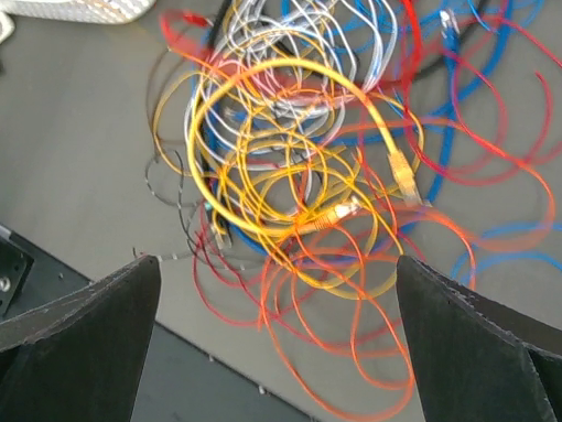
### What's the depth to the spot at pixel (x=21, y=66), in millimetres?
I'd estimate 514 millimetres.

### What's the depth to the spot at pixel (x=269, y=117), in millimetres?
I'd estimate 390 millimetres.

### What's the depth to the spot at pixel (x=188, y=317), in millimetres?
I'd estimate 398 millimetres.

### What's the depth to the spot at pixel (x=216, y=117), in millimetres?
I'd estimate 408 millimetres.

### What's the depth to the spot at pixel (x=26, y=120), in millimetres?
I'd estimate 498 millimetres.

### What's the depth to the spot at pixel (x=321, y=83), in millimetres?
I'd estimate 383 millimetres.

